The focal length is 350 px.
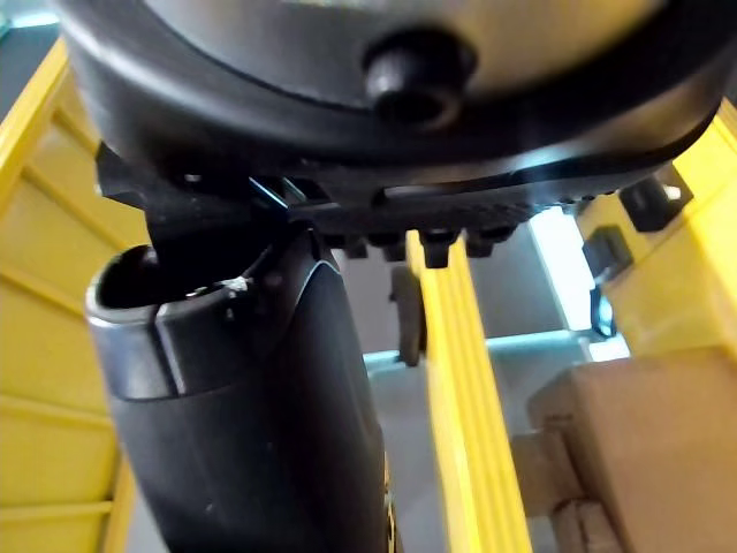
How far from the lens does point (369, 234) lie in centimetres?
9.5

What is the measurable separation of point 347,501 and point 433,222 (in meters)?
0.07

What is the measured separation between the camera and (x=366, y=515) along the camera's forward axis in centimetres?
7.6

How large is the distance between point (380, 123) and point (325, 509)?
0.07m

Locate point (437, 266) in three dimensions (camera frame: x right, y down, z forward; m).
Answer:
(0.021, -0.005, 0.119)

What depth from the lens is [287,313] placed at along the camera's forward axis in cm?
6.1

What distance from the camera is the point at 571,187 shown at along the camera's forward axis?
0.07m

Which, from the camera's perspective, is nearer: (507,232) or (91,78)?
(91,78)

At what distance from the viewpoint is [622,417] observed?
0.37 m

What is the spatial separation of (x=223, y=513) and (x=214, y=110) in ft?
0.21

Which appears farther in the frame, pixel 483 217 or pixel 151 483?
pixel 483 217

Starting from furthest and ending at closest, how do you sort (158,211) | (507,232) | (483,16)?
(507,232)
(158,211)
(483,16)

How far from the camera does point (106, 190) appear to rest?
67 mm

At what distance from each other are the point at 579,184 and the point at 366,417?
68 millimetres

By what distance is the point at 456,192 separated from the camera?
0.242 ft

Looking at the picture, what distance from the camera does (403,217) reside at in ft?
0.28

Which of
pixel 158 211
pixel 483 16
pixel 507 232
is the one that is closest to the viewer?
pixel 483 16

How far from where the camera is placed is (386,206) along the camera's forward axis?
0.258 ft

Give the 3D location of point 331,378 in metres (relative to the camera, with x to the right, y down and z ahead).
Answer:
(-0.009, 0.020, 0.070)

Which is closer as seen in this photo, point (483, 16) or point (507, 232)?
point (483, 16)

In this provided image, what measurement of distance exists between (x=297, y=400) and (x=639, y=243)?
2.165 feet

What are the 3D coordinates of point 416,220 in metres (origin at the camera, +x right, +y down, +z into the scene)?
(0.010, -0.015, 0.086)
